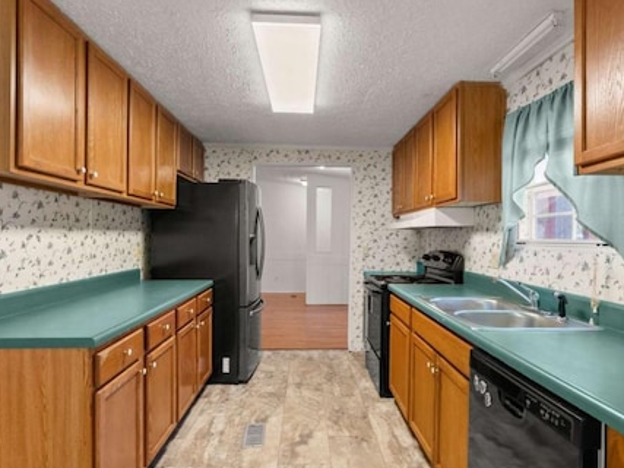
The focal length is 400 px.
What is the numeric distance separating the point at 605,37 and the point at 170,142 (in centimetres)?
286

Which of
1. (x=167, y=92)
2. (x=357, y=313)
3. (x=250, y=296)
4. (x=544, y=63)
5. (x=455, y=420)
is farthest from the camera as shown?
(x=357, y=313)

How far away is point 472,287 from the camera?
2953 millimetres

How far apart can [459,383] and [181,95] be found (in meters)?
2.55

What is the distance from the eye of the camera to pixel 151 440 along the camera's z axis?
2.03 meters

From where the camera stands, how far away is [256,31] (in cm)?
194

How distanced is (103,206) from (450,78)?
2452 millimetres

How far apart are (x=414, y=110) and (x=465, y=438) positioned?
2.36m

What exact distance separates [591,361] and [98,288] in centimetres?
268

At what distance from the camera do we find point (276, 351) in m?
4.40

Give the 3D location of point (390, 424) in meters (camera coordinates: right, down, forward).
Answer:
(0.54, 1.29, 2.63)

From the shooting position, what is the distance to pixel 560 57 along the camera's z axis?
2.10m

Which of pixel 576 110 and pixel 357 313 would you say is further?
pixel 357 313

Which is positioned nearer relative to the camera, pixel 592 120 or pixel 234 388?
pixel 592 120

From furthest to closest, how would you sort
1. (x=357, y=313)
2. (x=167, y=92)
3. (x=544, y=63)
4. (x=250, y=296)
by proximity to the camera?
1. (x=357, y=313)
2. (x=250, y=296)
3. (x=167, y=92)
4. (x=544, y=63)

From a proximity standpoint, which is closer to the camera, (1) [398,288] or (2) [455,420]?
(2) [455,420]

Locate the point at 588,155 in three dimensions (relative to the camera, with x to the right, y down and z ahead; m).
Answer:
(0.96, -0.27, 1.39)

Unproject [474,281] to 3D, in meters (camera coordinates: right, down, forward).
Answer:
(1.22, 0.36, 2.97)

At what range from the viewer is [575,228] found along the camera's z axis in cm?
202

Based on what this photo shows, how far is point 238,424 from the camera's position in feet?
8.67

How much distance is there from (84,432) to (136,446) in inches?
20.2

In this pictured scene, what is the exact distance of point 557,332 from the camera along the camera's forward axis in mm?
1546

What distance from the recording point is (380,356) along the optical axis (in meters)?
3.12
